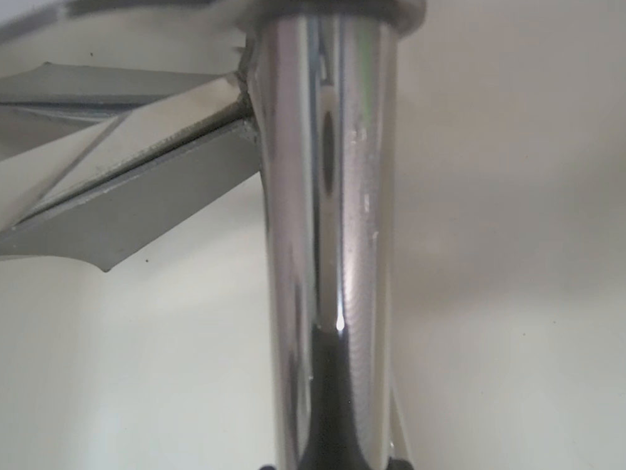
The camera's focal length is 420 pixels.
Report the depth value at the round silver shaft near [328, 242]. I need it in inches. I'd estimate 2.9 in.
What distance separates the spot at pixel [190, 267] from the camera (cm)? It's about 18.6 cm away.
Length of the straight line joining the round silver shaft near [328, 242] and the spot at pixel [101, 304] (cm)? 15.9 cm or so.
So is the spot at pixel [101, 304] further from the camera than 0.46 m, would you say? no
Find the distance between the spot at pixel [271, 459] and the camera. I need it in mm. Maybe 175 mm.
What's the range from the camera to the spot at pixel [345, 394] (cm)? It's roughly 7.4 cm from the lens.
